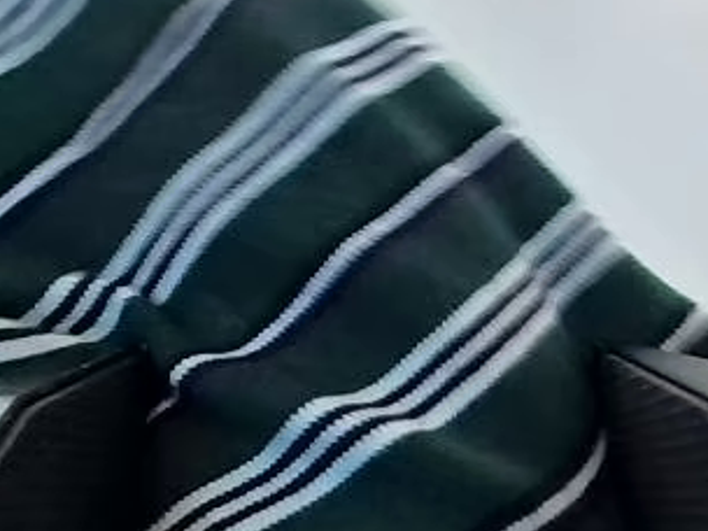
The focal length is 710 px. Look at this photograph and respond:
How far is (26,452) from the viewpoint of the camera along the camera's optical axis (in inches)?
2.63

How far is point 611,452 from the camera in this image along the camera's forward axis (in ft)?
0.281

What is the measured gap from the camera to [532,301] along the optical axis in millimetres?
95

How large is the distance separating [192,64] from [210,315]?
0.135 feet

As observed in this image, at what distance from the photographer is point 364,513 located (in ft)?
0.260

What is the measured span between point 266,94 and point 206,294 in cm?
3.5

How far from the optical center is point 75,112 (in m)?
0.105

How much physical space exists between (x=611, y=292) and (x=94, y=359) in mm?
68

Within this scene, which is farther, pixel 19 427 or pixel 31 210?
pixel 31 210

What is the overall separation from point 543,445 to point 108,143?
7.4cm

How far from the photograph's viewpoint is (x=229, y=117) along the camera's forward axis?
0.113 meters

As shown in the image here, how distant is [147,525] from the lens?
0.084 m

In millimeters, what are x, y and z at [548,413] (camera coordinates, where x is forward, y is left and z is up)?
(88, -25, -19)

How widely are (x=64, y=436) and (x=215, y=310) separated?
0.030 meters

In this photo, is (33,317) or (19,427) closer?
(19,427)

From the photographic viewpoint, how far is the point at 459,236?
0.323 ft

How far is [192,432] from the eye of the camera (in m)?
0.088

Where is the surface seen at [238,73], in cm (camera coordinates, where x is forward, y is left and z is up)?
(11.5, 1.8, 3.0)

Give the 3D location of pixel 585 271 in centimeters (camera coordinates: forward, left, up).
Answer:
(9.8, -3.2, -0.1)

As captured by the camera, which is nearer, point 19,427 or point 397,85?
point 19,427

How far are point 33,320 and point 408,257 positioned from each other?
5.0 cm
